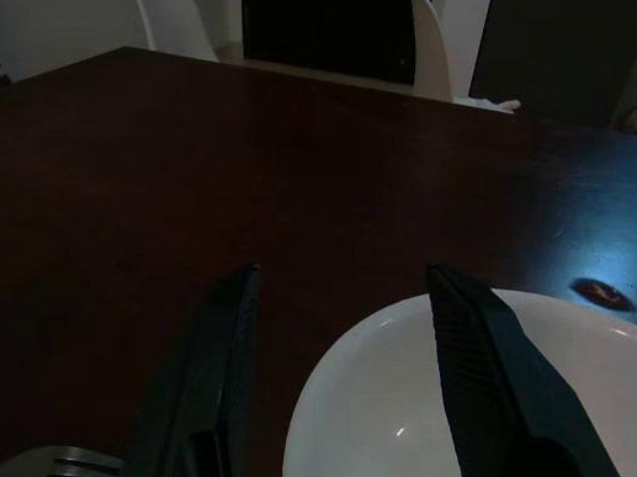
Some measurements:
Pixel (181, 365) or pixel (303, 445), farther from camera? Pixel (303, 445).
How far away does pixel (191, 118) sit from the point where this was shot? 43 centimetres.
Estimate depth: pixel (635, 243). 30 centimetres.
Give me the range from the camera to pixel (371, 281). 26 centimetres.
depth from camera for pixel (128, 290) 24 centimetres.
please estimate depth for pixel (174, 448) 6 centimetres.
